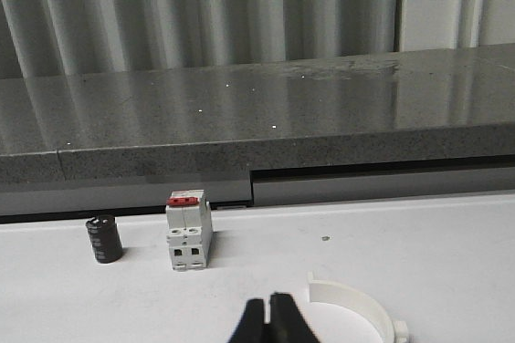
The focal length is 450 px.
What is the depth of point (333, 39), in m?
1.025
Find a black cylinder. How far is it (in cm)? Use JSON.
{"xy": [105, 239], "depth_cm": 48.3}
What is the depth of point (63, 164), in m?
0.547
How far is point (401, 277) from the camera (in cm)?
43.2
